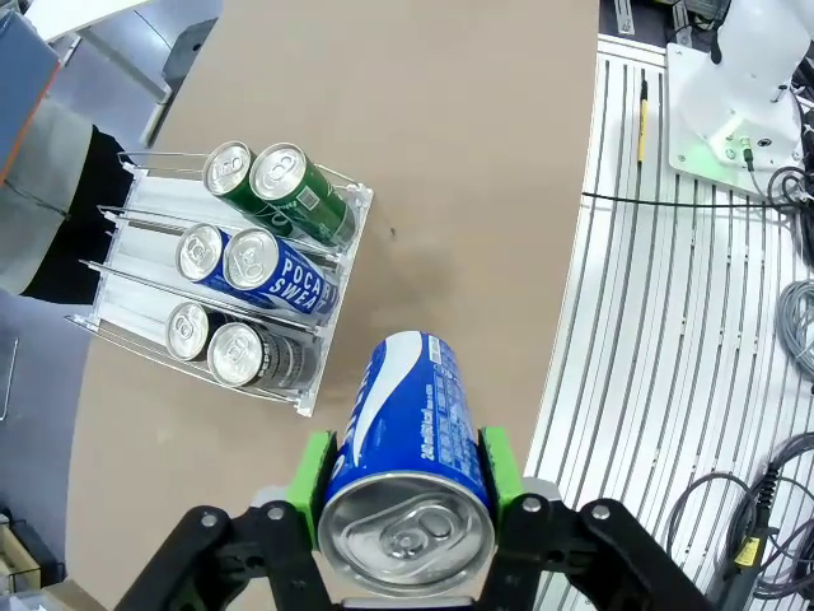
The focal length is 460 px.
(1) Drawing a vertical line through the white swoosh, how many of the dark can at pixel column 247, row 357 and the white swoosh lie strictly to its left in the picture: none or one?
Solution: One.
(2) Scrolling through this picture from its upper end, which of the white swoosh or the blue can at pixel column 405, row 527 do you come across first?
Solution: The white swoosh.
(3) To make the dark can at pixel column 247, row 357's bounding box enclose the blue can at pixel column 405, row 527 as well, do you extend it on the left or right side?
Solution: Right.
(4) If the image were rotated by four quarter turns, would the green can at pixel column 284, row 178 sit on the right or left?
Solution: Left.
